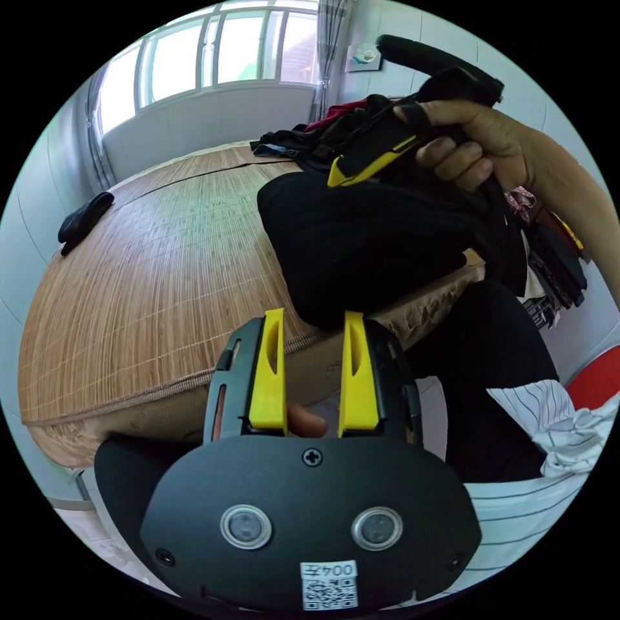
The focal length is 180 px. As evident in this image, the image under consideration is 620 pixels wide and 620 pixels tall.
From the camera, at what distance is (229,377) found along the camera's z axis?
7.5 cm

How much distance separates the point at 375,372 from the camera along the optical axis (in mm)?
79

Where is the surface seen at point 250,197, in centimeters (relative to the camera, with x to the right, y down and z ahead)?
(-15.3, -28.6, 37.4)

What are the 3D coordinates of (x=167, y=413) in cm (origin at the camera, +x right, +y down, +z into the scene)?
(-16.4, 11.0, 14.8)

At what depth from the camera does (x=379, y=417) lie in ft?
0.203

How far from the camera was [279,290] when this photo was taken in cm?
23.1

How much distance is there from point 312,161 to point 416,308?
0.659 m

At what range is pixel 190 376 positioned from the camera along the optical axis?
6.22 inches

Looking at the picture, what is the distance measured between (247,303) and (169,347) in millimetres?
109

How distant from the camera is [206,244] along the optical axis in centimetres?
27.0

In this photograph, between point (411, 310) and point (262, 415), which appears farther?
point (411, 310)

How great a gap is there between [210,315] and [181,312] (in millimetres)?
44

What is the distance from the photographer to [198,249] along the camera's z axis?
26.2cm

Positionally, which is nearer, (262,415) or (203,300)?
(262,415)

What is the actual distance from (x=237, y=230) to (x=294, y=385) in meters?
0.281

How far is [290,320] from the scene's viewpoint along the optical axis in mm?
207

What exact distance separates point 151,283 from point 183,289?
7.2 centimetres

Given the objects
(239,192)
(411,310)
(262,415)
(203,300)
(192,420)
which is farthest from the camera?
(239,192)

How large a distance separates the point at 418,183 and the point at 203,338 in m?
0.700

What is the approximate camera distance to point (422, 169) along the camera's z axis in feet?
1.366

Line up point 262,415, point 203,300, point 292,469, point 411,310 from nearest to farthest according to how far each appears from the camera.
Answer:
point 292,469 < point 262,415 < point 203,300 < point 411,310

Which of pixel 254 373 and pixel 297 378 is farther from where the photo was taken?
pixel 297 378

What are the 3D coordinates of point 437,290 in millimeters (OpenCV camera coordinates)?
(217, -44, 274)
